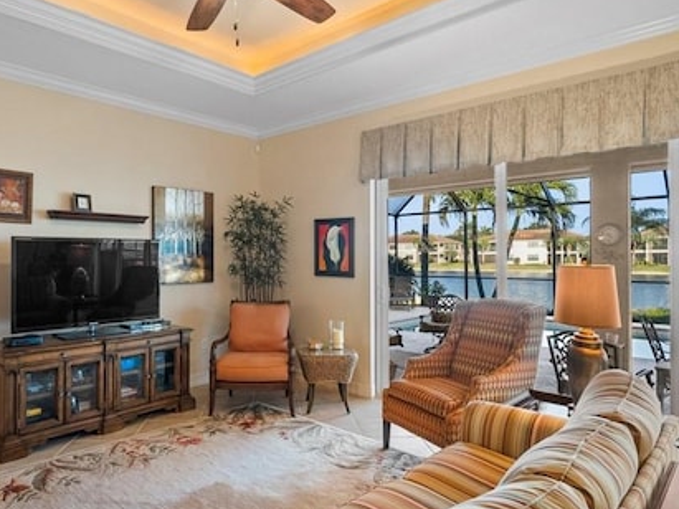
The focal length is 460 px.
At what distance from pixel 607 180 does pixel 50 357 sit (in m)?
4.18

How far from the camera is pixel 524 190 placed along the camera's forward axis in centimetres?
398

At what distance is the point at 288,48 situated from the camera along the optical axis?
3994 mm

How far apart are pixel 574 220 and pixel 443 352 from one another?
146 cm

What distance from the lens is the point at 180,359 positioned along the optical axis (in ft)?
12.9

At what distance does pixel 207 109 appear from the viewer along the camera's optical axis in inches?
181

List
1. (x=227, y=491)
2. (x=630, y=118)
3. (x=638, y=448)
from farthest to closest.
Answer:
(x=630, y=118)
(x=227, y=491)
(x=638, y=448)

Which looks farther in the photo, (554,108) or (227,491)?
(554,108)

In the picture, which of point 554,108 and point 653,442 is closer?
point 653,442

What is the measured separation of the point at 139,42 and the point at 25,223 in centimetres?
168

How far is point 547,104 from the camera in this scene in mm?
3613

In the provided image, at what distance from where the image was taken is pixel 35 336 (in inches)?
127

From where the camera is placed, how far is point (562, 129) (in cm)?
355

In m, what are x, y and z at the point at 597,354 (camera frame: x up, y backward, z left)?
(-0.58, -2.89, -1.47)

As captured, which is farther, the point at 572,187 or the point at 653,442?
the point at 572,187

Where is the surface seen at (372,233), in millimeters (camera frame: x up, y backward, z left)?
(195, -4580, -293)

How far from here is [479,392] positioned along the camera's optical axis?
279 cm

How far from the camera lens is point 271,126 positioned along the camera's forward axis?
5.24 m

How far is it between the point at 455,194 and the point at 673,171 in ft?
5.11

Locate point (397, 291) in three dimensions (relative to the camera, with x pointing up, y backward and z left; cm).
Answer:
(-38, -474, -55)

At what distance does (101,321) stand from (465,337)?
2839mm

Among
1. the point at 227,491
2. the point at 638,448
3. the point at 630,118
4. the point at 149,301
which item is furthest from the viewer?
the point at 149,301

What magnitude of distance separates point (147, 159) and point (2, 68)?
1.35 m
